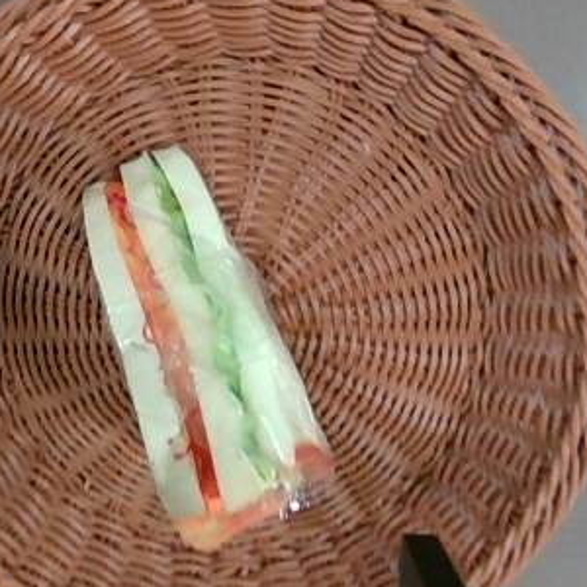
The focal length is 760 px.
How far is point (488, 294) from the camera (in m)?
0.32
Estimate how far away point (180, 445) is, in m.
0.23
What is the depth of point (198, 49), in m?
0.30
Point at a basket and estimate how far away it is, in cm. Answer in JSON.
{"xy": [470, 214], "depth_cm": 31.4}
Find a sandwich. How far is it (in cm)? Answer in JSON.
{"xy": [196, 351], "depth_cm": 24.5}
